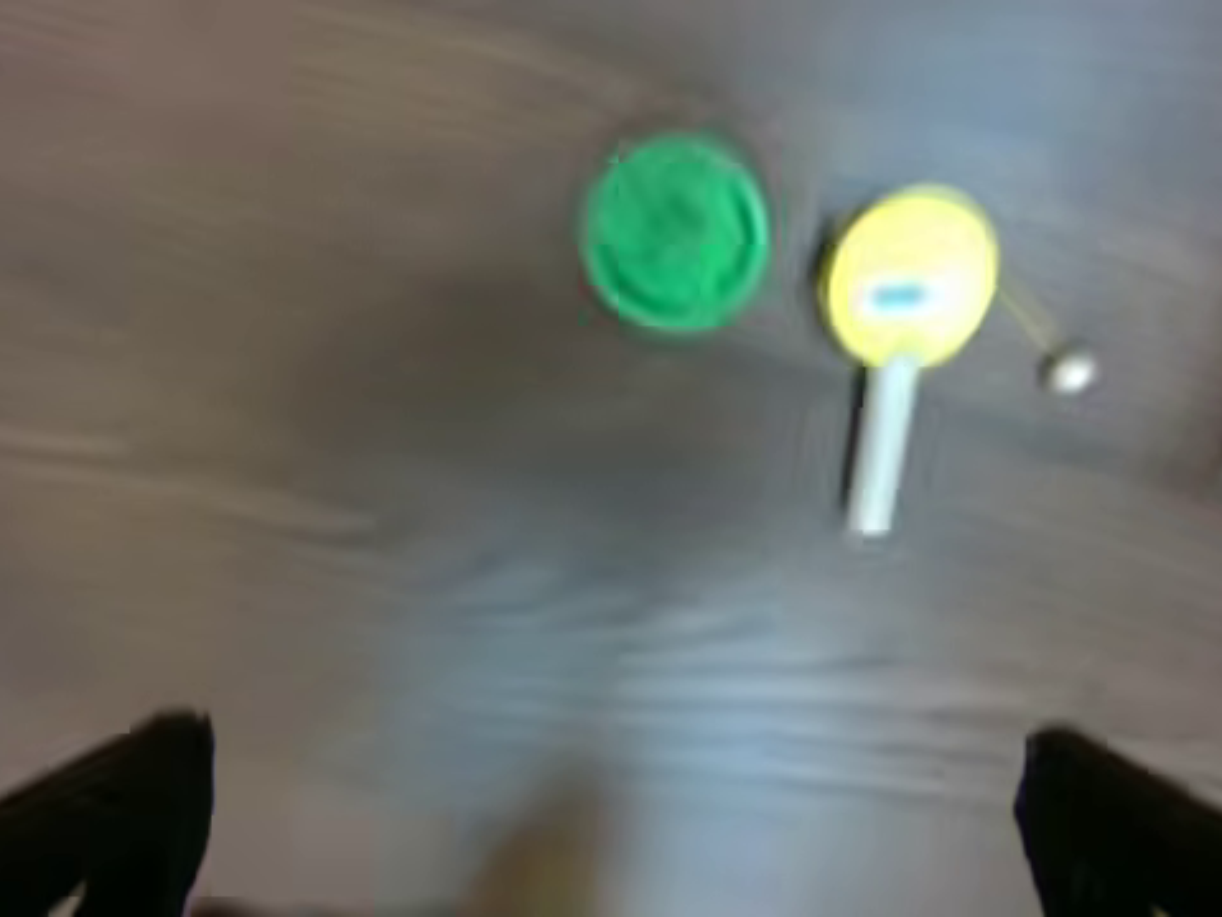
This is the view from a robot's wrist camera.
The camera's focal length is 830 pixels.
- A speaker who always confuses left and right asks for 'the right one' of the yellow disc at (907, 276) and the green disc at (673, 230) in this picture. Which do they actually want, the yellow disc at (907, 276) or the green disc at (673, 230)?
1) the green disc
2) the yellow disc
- 1
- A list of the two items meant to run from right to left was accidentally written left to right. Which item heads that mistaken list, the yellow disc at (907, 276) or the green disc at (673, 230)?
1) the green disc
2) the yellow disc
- 1
